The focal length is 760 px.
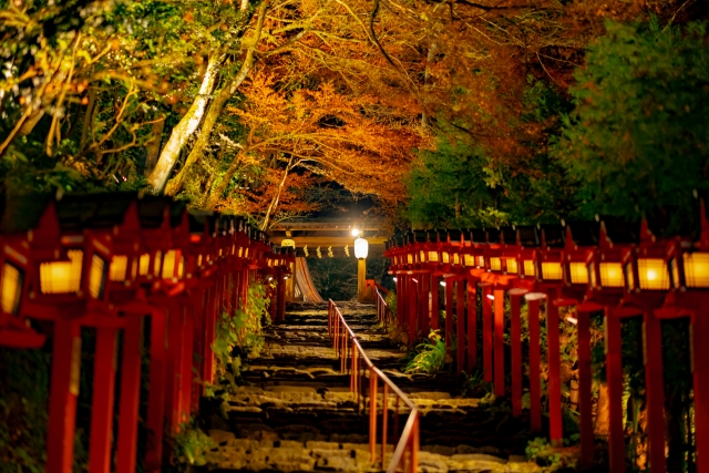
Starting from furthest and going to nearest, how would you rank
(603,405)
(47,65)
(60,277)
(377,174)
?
1. (377,174)
2. (603,405)
3. (47,65)
4. (60,277)

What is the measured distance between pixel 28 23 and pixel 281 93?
16.2 m

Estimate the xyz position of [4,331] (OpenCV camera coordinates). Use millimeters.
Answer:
(-2298, 626, 4992)

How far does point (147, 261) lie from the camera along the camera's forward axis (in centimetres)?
807

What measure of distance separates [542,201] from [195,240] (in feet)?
24.1

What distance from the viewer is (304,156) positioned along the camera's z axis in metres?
25.2

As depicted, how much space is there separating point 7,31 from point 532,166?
9645mm

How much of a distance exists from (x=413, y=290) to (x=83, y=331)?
52.0 ft

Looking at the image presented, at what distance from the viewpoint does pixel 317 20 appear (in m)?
18.1

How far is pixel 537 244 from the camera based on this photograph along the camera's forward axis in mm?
11461

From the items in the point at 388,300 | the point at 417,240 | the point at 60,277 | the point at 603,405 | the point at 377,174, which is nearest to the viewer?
the point at 60,277

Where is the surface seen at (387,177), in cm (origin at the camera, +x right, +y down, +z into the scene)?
(117, -211, 2728)

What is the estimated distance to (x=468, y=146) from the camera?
1869cm

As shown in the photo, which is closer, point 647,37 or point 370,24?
point 647,37

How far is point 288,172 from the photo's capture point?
1235 inches

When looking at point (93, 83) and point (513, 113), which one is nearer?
point (93, 83)

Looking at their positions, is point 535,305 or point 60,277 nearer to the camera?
point 60,277

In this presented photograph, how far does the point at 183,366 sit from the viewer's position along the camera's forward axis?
1131 centimetres

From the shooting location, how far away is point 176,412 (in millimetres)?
10508

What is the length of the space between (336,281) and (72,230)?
4418 centimetres

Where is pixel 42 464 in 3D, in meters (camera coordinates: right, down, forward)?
(-2.87, 2.10, 6.98)

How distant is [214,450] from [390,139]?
16004 mm

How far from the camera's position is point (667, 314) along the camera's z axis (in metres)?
8.34
